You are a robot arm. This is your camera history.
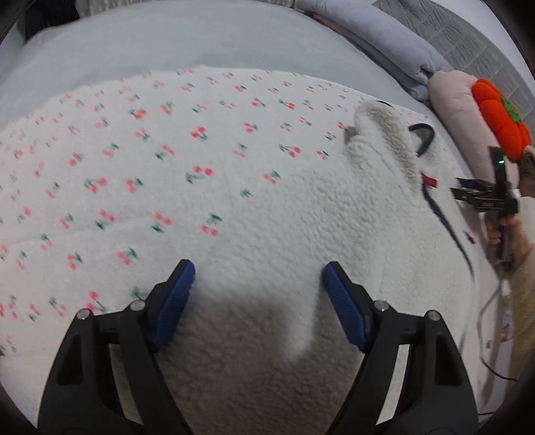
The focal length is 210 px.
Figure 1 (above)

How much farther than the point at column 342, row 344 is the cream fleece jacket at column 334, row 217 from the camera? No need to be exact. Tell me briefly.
By about 3 cm.
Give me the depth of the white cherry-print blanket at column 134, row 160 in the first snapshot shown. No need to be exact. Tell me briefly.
It's roughly 11 cm from the lens.
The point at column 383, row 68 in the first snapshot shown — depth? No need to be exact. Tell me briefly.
Its depth is about 46 cm.
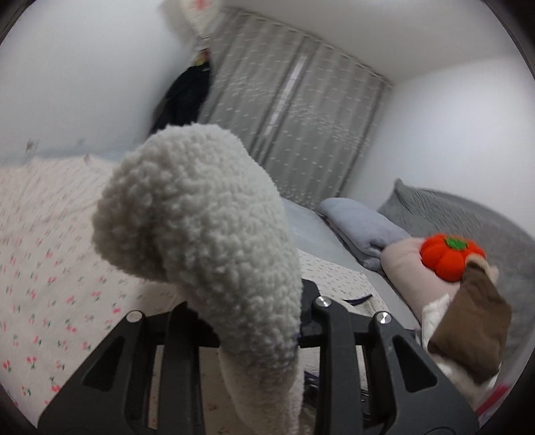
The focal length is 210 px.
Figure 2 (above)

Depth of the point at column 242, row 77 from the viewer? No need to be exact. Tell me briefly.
Close to 193 cm.
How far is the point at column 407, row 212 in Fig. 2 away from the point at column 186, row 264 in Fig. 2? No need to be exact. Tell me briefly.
Approximately 175 cm.
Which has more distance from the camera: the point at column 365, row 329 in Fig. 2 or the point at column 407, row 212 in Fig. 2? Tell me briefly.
The point at column 407, row 212 in Fig. 2 is further away.
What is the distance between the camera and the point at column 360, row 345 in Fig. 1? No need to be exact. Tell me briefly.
6 cm from the camera.
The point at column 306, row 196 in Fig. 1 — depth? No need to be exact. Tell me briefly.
I'd estimate 12 cm.
